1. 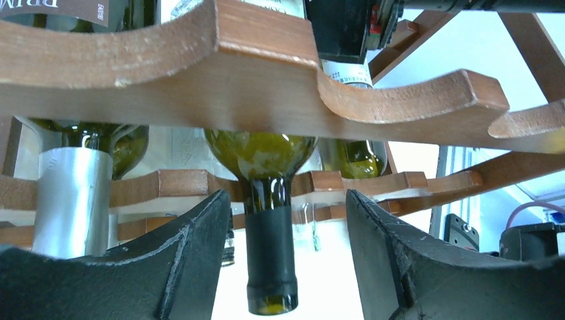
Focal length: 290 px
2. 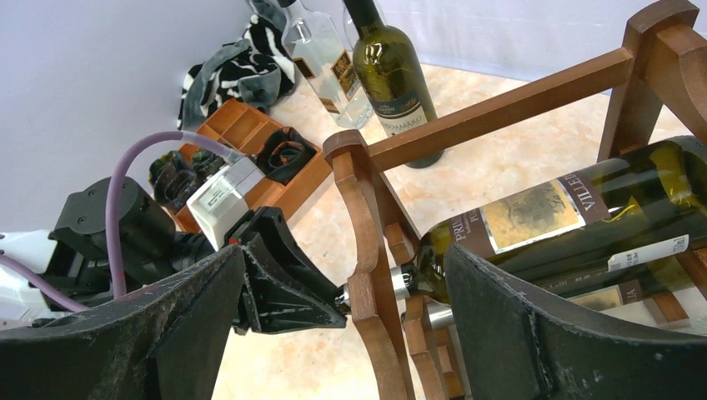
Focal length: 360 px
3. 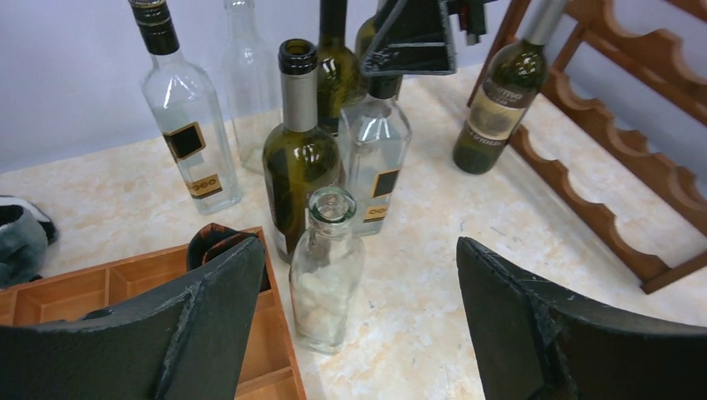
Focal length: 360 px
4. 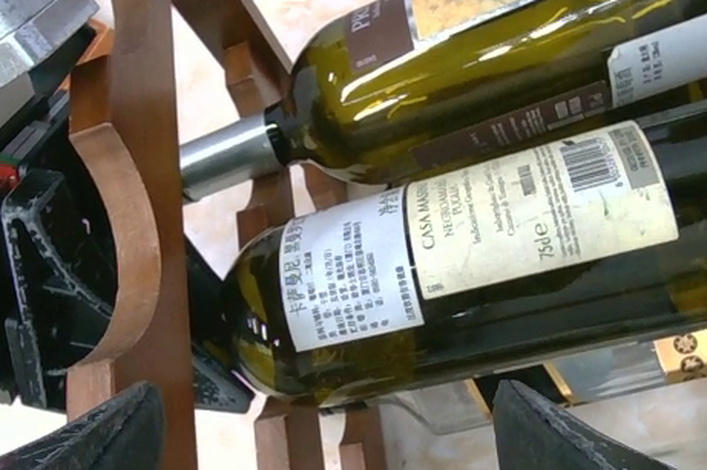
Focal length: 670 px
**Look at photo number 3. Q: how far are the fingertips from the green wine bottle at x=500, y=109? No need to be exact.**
16 inches

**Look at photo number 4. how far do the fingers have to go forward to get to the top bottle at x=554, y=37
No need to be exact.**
6 inches

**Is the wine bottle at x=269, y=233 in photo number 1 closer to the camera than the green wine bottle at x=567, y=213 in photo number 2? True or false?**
true

